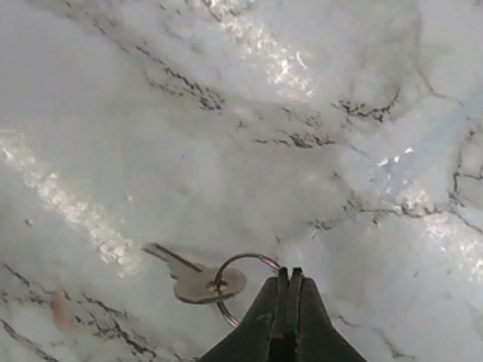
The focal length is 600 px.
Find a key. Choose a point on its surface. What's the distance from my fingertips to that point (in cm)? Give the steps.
Where the fingertips would meet: at (291, 294), depth ~ 14.9 cm
Key: at (196, 288), depth ~ 18.7 cm
Ahead = object depth - fingertip depth = 18.7 - 14.9 = 3.8 cm
Right of the fingertips ~ -3.2 cm
Down from the fingertips ~ 0.3 cm
Straight-line distance = sqrt(ahead**2 + right**2 + down**2) = sqrt(3.8**2 + (-3.2)**2 + 0.3**2) = 5.0 cm
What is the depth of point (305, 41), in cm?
18.3
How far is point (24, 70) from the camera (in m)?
0.179
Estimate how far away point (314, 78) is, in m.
0.184
